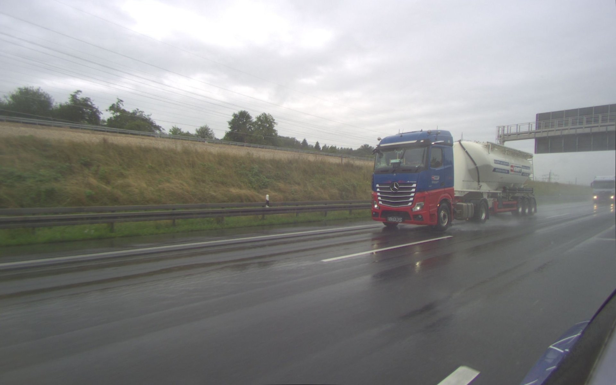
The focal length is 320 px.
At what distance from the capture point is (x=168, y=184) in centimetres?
1547

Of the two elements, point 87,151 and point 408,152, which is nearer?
point 408,152

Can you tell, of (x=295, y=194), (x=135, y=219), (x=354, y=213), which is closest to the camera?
(x=135, y=219)

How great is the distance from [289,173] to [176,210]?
33.0ft

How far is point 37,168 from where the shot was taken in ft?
43.6

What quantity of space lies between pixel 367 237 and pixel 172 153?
1406 cm

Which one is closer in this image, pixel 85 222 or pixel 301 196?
pixel 85 222

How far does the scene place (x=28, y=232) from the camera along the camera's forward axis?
9.12m

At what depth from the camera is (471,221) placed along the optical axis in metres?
13.0

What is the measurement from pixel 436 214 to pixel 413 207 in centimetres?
91

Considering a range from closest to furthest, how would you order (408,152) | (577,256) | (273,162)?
(577,256) → (408,152) → (273,162)

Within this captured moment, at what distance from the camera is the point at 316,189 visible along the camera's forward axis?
70.8 feet

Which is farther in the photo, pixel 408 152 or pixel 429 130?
pixel 408 152

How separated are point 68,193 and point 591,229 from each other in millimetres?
19490

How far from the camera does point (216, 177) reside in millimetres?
18241

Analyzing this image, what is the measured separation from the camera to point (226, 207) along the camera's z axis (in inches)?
624

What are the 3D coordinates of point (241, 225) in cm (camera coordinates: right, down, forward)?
(-255, 145, 1307)

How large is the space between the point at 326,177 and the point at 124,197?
1433 centimetres

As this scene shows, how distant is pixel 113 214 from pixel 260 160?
44.9 feet

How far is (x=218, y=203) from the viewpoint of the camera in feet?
52.1

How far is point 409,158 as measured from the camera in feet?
38.9

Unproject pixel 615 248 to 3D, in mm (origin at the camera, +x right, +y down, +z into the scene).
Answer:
(7947, 1462, 8115)

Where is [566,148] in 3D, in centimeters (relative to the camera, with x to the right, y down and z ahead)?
(2991, -444, 3632)
